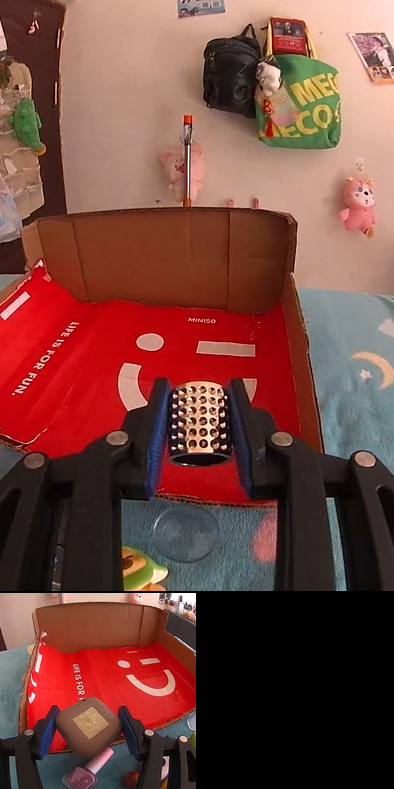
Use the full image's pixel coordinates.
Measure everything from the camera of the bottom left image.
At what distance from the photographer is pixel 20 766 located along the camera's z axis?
0.04 metres

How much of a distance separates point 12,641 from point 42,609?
1.21 meters

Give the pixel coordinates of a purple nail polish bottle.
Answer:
(84, 776)

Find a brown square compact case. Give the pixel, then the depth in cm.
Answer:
(88, 727), 9.6 cm

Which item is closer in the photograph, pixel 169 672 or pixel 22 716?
pixel 22 716

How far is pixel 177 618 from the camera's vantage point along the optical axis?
93.2 cm

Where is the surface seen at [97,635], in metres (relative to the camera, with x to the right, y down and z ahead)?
(0.000, -0.148, 0.307)

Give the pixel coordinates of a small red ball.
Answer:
[130,779]

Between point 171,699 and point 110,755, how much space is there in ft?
0.57

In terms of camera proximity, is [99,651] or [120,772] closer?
[120,772]

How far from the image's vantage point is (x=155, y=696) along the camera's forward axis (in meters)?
0.23

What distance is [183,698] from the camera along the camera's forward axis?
23.2 cm

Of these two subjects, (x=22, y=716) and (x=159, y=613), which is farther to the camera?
(x=159, y=613)

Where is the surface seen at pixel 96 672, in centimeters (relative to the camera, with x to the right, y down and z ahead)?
(-0.2, -4.0, 26.8)

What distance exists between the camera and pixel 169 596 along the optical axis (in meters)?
0.96

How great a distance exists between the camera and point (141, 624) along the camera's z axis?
1.004ft

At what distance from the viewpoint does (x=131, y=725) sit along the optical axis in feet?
0.29

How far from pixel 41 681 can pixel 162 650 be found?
34.8 centimetres

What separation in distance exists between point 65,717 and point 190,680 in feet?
1.01

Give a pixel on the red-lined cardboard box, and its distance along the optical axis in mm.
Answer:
[150, 678], 271 mm

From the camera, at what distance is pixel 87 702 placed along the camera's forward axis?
0.360 ft
